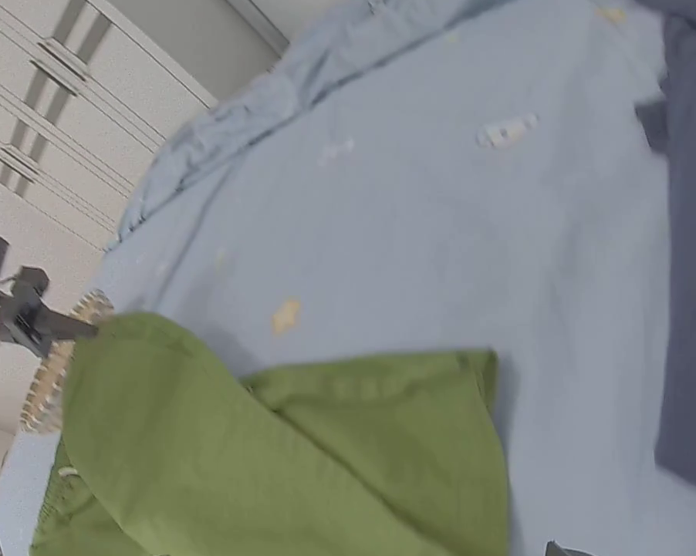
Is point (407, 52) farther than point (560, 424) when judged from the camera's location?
Yes

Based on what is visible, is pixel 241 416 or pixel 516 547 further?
pixel 241 416

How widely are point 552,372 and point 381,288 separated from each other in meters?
0.14

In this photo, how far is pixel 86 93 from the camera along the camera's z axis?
139.2cm

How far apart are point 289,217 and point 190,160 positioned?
612 mm

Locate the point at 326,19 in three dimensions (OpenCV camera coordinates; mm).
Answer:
(-45, -546, 792)

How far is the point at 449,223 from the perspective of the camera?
0.28 meters

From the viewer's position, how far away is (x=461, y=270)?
250mm

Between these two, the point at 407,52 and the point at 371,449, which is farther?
the point at 407,52

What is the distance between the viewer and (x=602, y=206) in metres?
0.21

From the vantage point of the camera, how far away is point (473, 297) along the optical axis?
9.10 inches

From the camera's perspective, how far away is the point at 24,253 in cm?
248.1

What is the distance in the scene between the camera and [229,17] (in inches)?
59.61

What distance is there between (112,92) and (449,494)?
175.7cm

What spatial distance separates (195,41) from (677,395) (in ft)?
5.50

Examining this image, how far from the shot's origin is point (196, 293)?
502 mm

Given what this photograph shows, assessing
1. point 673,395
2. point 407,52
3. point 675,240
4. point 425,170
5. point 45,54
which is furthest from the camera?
point 45,54

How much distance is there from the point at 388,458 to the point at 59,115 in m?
1.99

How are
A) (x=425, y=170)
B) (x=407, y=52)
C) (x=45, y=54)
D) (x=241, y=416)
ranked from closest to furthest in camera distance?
(x=241, y=416) < (x=425, y=170) < (x=407, y=52) < (x=45, y=54)

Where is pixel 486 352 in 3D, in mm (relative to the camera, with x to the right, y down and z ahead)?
(67, 35, 185)

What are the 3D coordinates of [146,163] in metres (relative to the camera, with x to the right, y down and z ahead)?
(-0.882, -0.533, 1.680)

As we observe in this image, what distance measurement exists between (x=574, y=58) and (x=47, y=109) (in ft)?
6.43

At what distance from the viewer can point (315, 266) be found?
359mm
